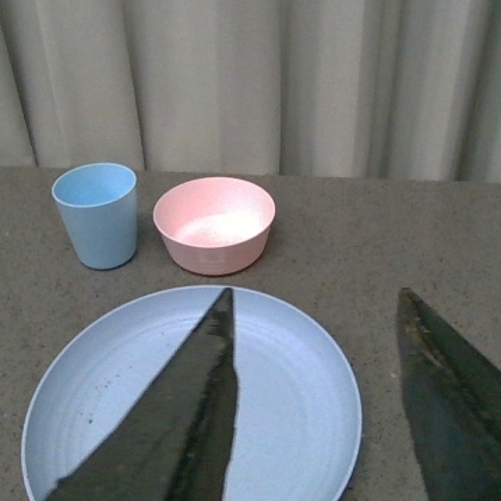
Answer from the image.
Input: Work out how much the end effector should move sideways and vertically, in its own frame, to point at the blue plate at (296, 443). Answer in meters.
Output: To line the gripper up with the blue plate at (296, 443) in its own frame, it should move 0.017 meters to the right and 0.270 meters down.
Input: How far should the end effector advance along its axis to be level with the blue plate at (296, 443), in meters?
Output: The fingertips would draw level with the blue plate at (296, 443) after a forward move of 0.156 meters.
